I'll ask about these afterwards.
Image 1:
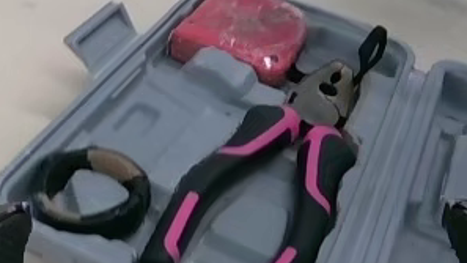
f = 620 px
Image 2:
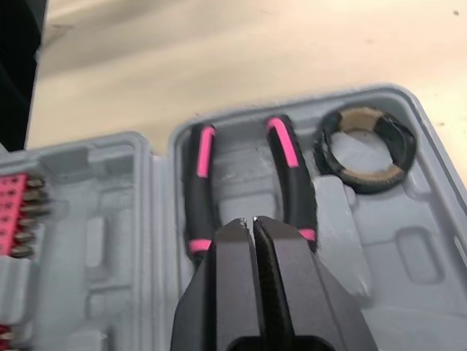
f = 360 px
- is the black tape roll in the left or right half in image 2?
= right
